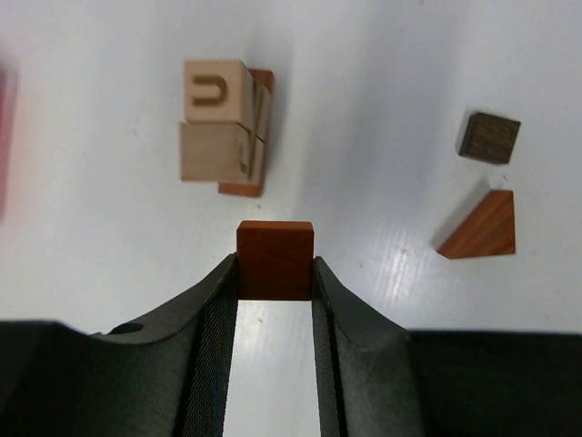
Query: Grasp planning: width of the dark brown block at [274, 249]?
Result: 0.029 meters
